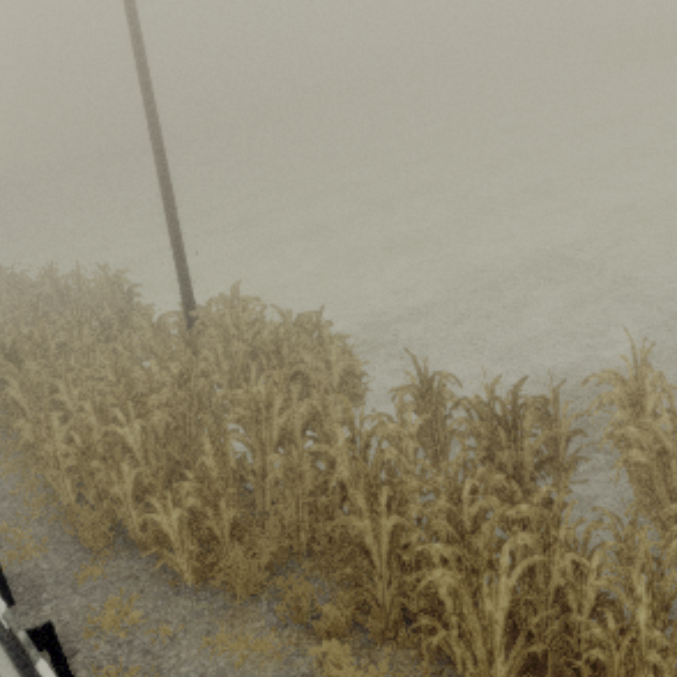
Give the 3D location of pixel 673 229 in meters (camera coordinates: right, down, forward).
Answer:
(7.85, -2.70, 19.09)

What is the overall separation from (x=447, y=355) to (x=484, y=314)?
83.3 inches

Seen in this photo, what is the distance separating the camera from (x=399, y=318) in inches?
655

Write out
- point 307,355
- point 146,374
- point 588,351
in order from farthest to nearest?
point 588,351 > point 307,355 > point 146,374

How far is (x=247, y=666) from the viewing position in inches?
293

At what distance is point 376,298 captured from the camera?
18.4m

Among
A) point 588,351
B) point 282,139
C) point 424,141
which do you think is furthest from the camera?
point 282,139

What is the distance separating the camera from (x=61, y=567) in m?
9.43

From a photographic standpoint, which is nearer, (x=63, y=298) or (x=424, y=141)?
(x=63, y=298)

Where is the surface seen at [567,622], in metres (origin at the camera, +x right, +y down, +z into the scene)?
(1.95, 2.49, 7.04)

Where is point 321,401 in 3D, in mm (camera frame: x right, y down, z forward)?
(-302, 848, 10270)

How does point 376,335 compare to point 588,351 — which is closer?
point 588,351

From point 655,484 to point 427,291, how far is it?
34.8ft

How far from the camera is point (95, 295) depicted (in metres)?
20.2

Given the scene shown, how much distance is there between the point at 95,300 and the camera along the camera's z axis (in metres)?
18.9

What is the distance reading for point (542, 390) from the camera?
1232 cm

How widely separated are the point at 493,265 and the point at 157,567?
12915 millimetres

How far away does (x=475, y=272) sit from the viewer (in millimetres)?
18794
